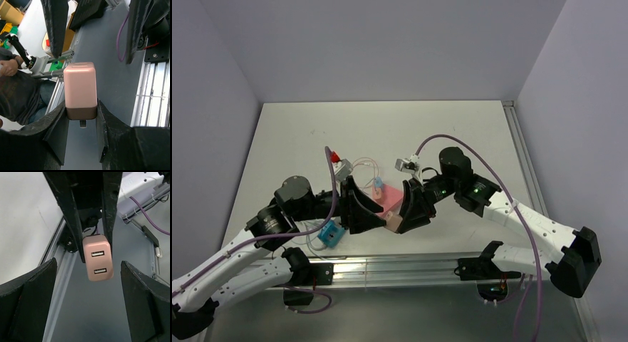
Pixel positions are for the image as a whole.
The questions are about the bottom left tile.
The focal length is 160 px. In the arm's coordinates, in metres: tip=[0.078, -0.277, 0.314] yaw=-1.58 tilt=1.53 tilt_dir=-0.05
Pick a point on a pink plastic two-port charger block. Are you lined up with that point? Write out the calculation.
Pink plastic two-port charger block: pixel (97, 261)
Spot straight below the gripper: (86, 264)
Error right in the image ≈ 0.010 m
Error up in the image ≈ 0.004 m
Image right, in the arm's axes = (cos(yaw), sin(yaw)) = (cos(-1.58), sin(-1.58)) = (-0.009, -1.000)
Image up, in the arm's axes = (-sin(yaw), cos(yaw)) = (1.000, -0.009)
Move = error right · image right + error up · image up = 0.010 · (-0.009, -1.000) + 0.004 · (1.000, -0.009) = (0.004, -0.010) m
New position = tip + move = (0.078, -0.277) + (0.004, -0.010) = (0.082, -0.287) m
Length of the move = √(0.004² + (-0.010)²) = 0.011 m
Lined up (within 0.02 m)? 0.011 < 0.02, so yes
